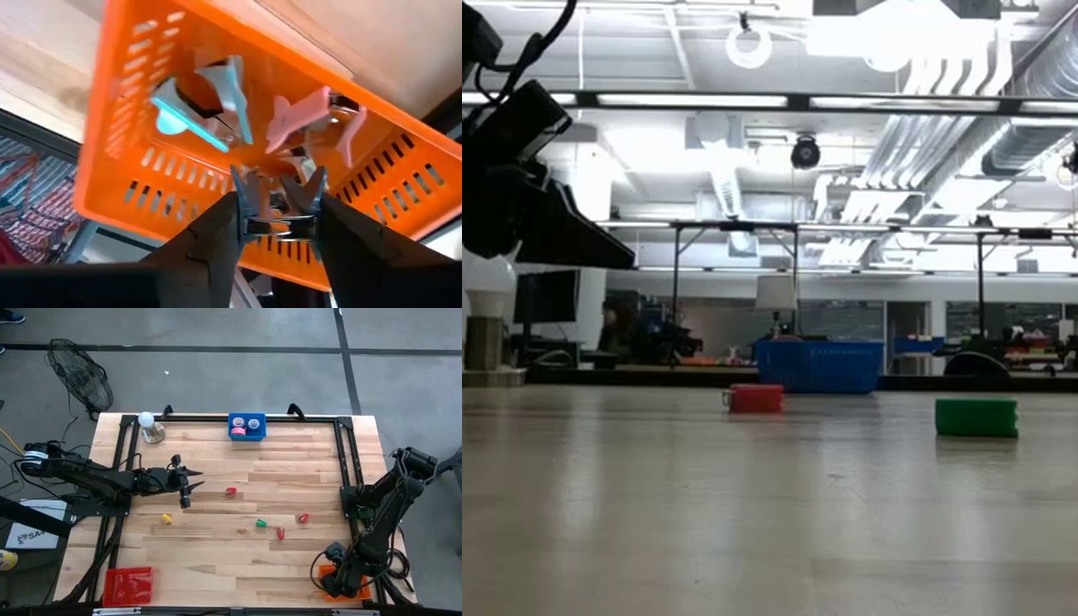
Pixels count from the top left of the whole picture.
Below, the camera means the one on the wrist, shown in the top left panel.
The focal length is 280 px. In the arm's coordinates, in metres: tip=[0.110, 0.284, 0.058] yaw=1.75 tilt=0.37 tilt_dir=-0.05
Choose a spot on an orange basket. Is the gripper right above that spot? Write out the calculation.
Orange basket: pixel (128, 163)
Where the gripper would land: (282, 111)
Gap right in the image ≈ -0.078 m
Gap up in the image ≈ -0.012 m
Image right, in the arm's axes = (cos(yaw), sin(yaw)) = (cos(1.75), sin(1.75)) = (-0.178, 0.984)
Image up, in the arm's axes = (-sin(yaw), cos(yaw)) = (-0.984, -0.178)
Move = gap right · image right + gap up · image up = -0.078 · (-0.178, 0.984) + (-0.012) · (-0.984, -0.178) = (0.026, -0.075) m
Goal = tip + move = (0.110, 0.284) + (0.026, -0.075) = (0.136, 0.209) m
Length of the move = √(0.026² + (-0.075)²) = 0.079 m
Lined up (within 0.02 m)? 0.079 ≥ 0.02, so no
